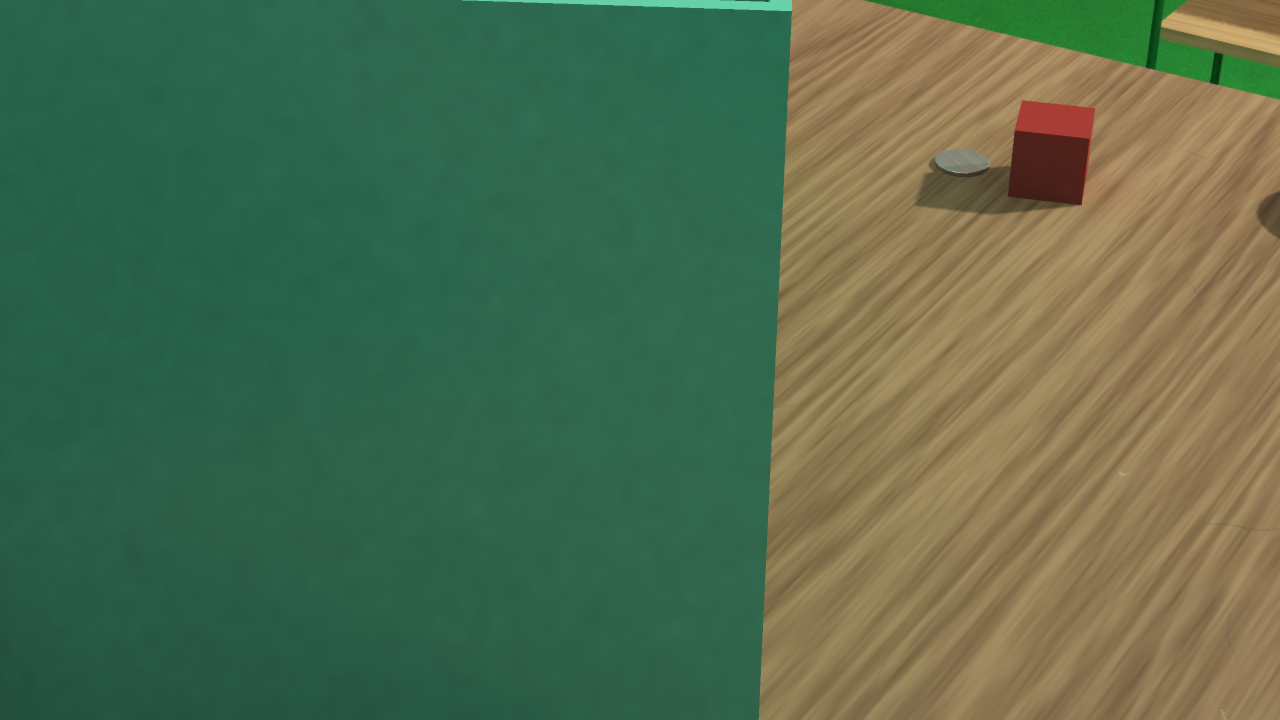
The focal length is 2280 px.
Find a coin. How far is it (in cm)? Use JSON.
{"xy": [962, 163], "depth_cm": 91.7}
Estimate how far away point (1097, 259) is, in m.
0.853
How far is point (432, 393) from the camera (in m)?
0.541
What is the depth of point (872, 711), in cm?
62.8
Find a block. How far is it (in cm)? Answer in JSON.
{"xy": [1051, 152], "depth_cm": 88.2}
